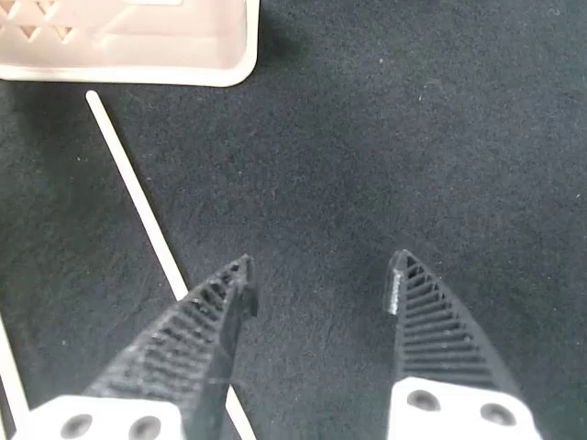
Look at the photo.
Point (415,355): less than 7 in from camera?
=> Yes.
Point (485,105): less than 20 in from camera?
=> Yes.
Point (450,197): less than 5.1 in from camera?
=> No.
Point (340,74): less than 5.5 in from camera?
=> No.
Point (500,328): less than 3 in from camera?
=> No.
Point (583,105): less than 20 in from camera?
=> Yes.
